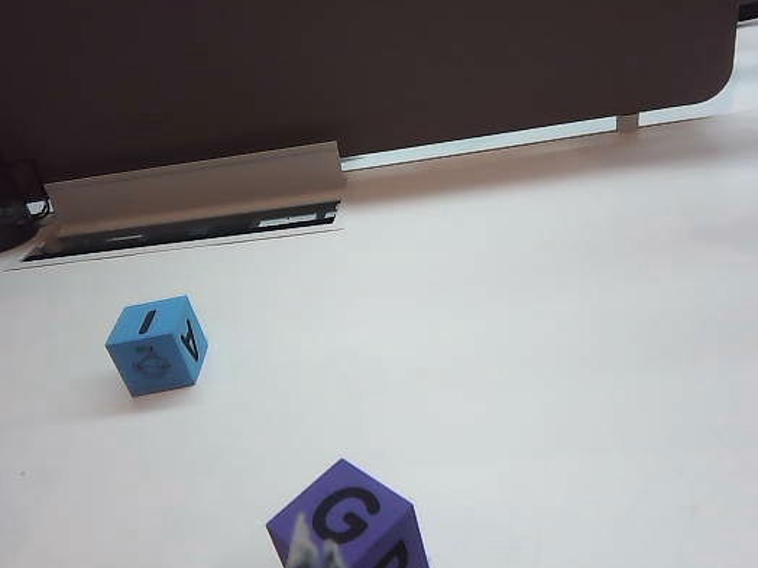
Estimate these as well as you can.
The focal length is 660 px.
Query: Check whether the blue block located at (x=156, y=344) measures more than 0.04 meters from side to side.
Options: No | Yes
Result: Yes
Query: The blue block located at (x=156, y=344) is how far from the camera?
Options: 0.93 meters | 0.48 meters
Result: 0.48 meters
